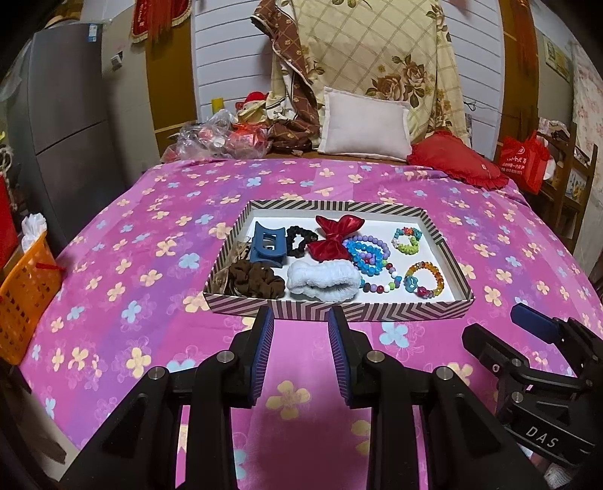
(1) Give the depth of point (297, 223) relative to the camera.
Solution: 41.5 cm
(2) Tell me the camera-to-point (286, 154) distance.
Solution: 90.9 cm
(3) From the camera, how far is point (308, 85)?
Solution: 79.4 cm
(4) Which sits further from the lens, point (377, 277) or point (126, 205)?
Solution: point (126, 205)
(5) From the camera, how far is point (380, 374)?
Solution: 6.7 cm
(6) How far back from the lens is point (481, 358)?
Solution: 9.7 cm
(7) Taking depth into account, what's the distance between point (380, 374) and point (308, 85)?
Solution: 104.4 cm
